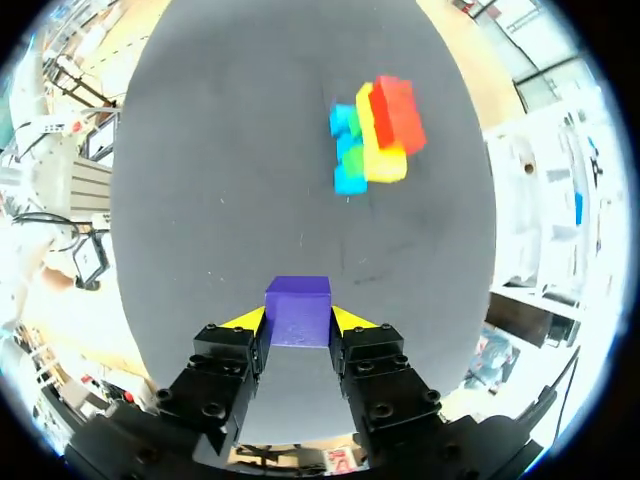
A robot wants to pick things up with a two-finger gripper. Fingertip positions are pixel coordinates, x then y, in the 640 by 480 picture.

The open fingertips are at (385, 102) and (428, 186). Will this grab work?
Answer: No

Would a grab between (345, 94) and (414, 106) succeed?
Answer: Yes

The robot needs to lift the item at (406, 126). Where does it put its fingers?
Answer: [[365, 81], [406, 162]]

